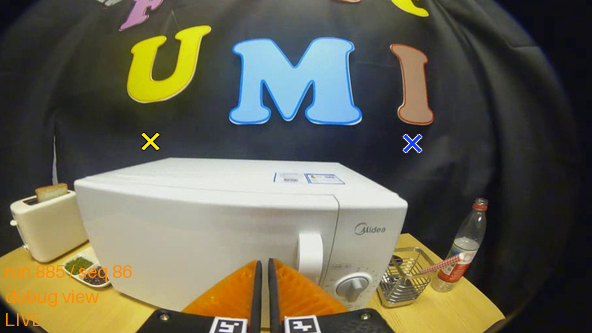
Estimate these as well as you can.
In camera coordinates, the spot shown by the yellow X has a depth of 53.7 cm.
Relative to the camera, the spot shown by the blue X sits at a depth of 55.5 cm.
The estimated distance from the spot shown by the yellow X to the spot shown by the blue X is 77.3 cm.
